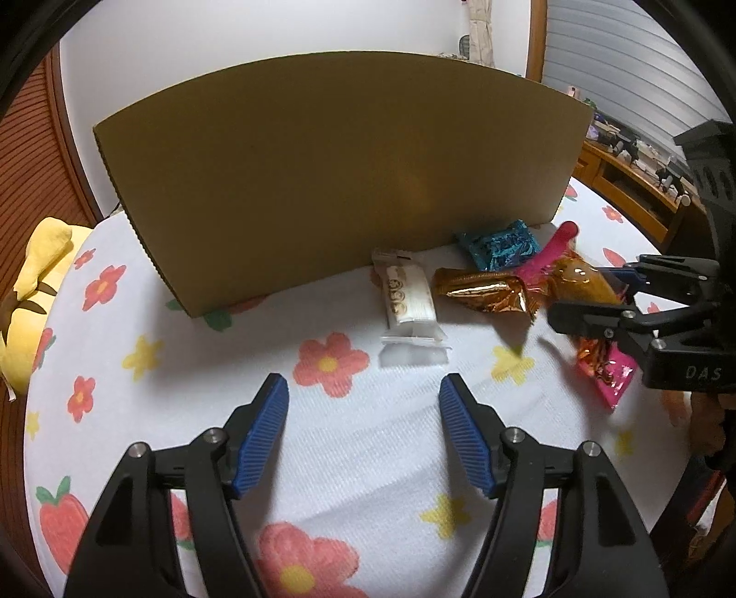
what depth is the white bar at x=410, y=299 at
Measure in cm.

about 13.9 centimetres

Point x=277, y=289 closer than 34 centimetres to the lens? Answer yes or no.

yes

Find the distance between point x=410, y=157 and the camera. Measure in cm.

about 12.1 centimetres

How far off is point x=277, y=289 from point x=285, y=219? Measure in cm.

about 4.7 centimetres

